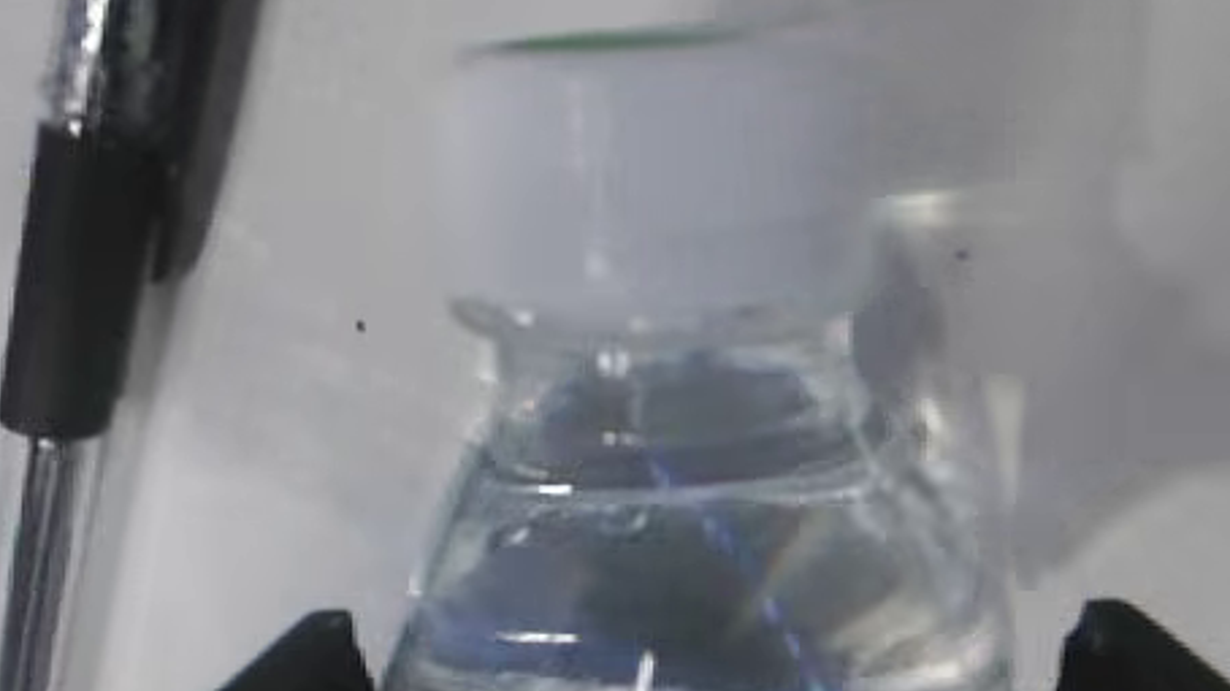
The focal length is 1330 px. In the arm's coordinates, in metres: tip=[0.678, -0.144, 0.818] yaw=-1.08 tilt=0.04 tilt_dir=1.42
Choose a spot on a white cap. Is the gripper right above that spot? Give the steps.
White cap: pixel (673, 174)
Where the gripper would land: (705, 614)
Gap right in the image: about -0.004 m
Gap up in the image: about 0.037 m
Image right, in the arm's axes = (cos(yaw), sin(yaw)) = (cos(-1.08), sin(-1.08)) = (0.471, -0.882)
Image up, in the arm's axes = (-sin(yaw), cos(yaw)) = (0.882, 0.471)
Move = gap right * image right + gap up * image up = -0.004 * (0.471, -0.882) + 0.037 * (0.882, 0.471) = (0.031, 0.021) m
Target = tip + move = (0.678, -0.144) + (0.031, 0.021) = (0.709, -0.123) m
Distance to move = sqrt(0.031^2 + 0.021^2) = 0.037 m
Lined up (within 0.02 m)? 0.037 >= 0.02, so no
